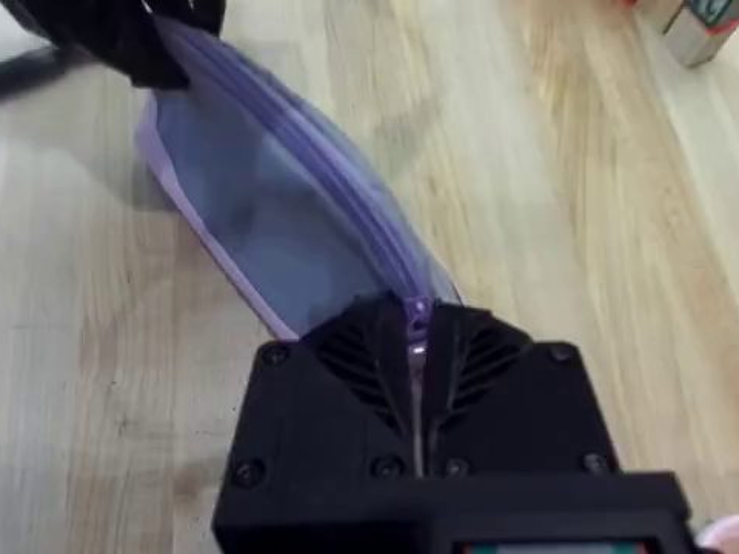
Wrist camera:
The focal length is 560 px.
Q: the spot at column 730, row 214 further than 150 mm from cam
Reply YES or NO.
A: YES
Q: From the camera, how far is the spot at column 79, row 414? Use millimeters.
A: approximately 283 mm
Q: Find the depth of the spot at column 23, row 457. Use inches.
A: approximately 10.8 in
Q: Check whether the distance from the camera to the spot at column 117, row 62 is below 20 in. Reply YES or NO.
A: YES
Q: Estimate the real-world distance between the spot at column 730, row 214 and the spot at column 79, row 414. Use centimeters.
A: approximately 39.1 cm
